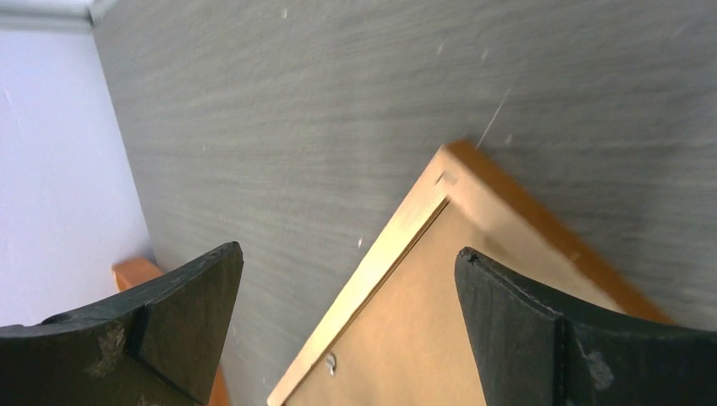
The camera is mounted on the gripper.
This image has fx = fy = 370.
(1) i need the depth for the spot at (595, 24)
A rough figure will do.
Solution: 5 inches.
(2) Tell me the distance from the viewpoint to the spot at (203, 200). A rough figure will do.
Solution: 15 inches.
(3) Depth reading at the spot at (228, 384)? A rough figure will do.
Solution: 20 inches.
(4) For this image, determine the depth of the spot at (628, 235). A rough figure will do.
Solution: 5 inches.
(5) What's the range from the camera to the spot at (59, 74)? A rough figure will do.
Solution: 21 inches.
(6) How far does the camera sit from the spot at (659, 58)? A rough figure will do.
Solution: 4 inches.
